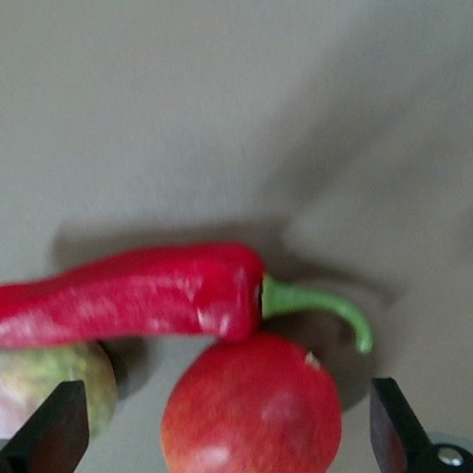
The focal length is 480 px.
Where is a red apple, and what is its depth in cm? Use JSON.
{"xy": [251, 422], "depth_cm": 17.4}
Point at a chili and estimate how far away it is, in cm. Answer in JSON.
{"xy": [215, 289], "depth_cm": 19.1}
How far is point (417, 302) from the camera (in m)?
0.214
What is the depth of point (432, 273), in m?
0.208
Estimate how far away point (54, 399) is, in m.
0.134
